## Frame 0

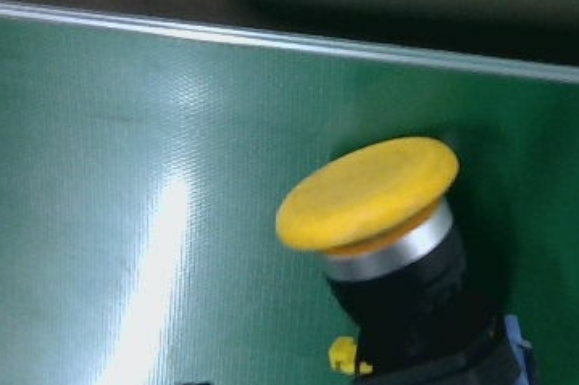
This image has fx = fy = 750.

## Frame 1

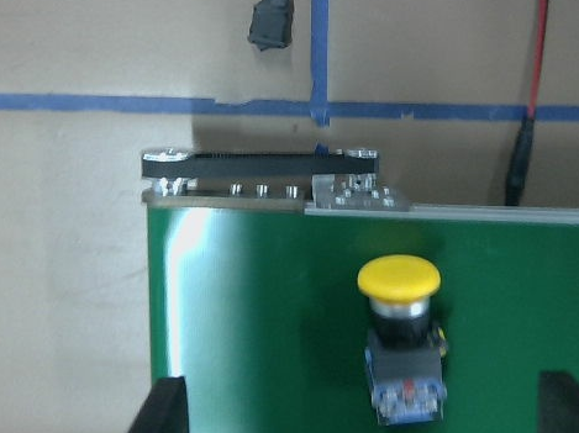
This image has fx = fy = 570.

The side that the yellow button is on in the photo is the right.
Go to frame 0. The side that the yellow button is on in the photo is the right.
